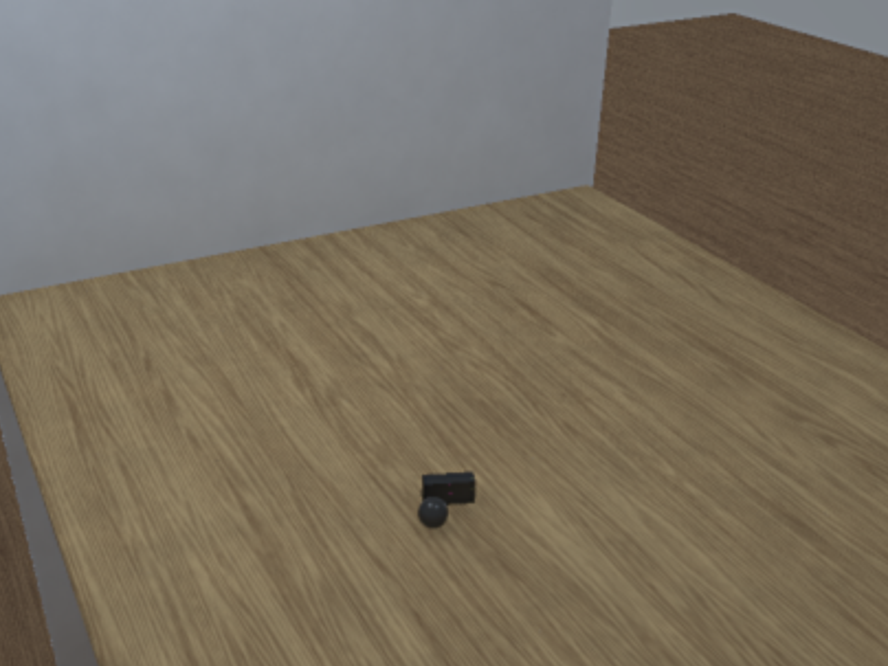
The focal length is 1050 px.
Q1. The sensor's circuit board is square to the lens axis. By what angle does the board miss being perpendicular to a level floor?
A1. About 28°

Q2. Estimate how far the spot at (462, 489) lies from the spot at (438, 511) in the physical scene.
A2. About 5.1 centimeters

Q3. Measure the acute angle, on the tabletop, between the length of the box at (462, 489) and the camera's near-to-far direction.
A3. About 81°

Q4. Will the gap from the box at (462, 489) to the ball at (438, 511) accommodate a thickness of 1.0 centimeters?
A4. Yep

